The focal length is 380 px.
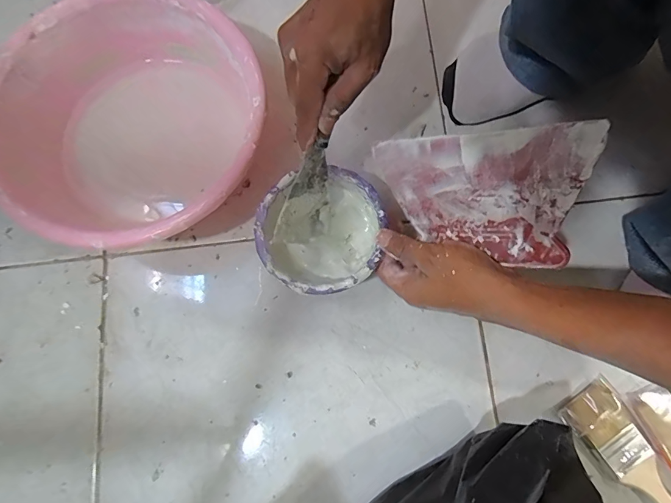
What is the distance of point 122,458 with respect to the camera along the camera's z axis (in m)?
0.404

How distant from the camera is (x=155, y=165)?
0.484 metres

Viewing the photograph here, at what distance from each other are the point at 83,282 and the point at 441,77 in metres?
0.472

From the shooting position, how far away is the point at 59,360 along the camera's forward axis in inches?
17.09

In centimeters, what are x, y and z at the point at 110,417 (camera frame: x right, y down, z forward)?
(-22.5, 16.8, 41.5)

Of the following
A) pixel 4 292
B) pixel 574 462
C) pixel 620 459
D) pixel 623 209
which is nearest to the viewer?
pixel 574 462

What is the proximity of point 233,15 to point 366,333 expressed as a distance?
16.87 inches

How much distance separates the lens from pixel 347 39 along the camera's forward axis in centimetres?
27.2

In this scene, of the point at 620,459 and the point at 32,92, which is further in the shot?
the point at 32,92

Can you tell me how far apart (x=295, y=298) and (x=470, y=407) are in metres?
0.214

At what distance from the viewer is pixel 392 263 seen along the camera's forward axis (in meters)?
0.372

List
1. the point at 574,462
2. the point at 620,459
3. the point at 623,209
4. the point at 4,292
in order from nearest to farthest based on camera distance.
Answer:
the point at 574,462 → the point at 620,459 → the point at 623,209 → the point at 4,292

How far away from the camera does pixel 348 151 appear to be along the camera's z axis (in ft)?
1.469

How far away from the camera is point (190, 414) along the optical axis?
407mm

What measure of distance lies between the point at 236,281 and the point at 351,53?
264 millimetres

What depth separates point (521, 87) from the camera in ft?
1.372

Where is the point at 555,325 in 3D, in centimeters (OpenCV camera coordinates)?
(16.6, 5.6, 27.1)

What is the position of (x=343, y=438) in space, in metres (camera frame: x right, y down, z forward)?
(0.010, 0.187, 0.384)

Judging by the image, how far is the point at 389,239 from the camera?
352 millimetres

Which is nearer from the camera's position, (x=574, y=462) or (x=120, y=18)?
(x=574, y=462)

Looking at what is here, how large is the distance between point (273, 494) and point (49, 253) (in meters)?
0.355

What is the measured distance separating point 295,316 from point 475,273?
0.201m

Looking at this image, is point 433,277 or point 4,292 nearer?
point 433,277
